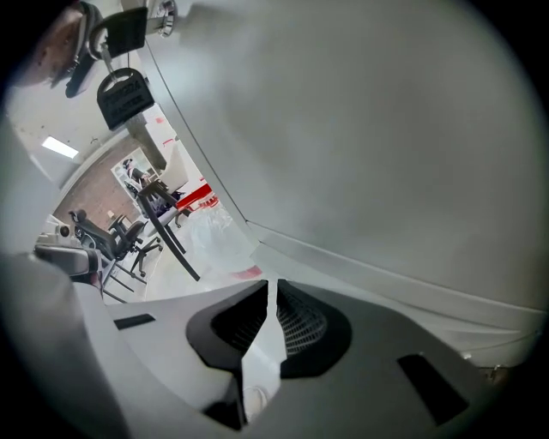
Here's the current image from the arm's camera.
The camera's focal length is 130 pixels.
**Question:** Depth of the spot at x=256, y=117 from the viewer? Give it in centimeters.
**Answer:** Close to 4.8 cm.

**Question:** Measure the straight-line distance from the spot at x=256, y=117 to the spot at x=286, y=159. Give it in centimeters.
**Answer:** The distance is about 2.3 cm.

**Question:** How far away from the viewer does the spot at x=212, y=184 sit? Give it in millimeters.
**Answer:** Roughly 106 mm from the viewpoint.

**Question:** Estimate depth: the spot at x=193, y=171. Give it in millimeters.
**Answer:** I'd estimate 799 mm.

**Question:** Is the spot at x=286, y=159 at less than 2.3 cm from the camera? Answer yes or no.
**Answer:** no

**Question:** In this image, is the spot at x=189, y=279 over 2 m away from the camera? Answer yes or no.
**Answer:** no

